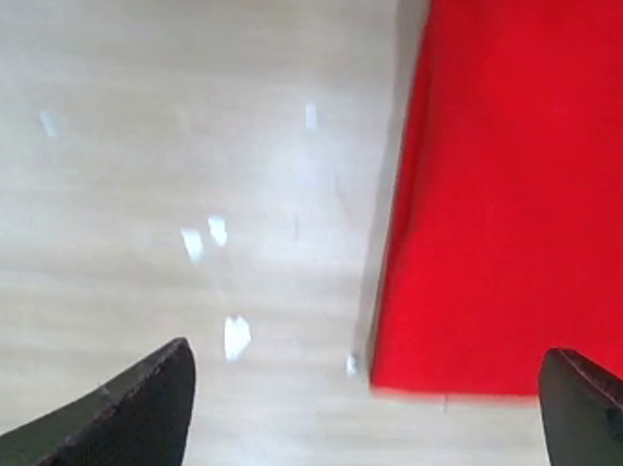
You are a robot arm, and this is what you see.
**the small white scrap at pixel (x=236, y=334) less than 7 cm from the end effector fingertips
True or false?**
False

